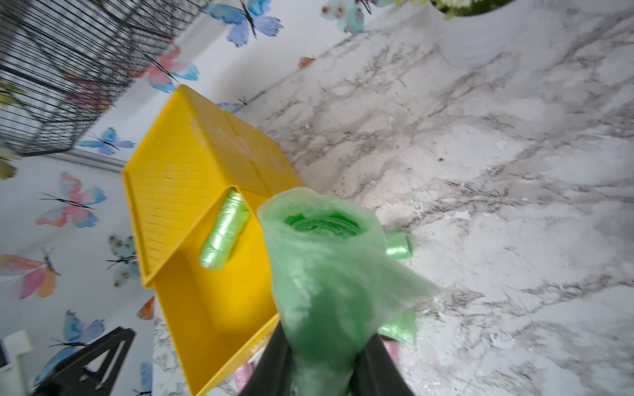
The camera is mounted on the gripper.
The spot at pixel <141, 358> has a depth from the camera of 65 cm.
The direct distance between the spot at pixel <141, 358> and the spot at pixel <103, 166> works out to 55 cm.
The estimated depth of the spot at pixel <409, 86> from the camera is 39 cm.
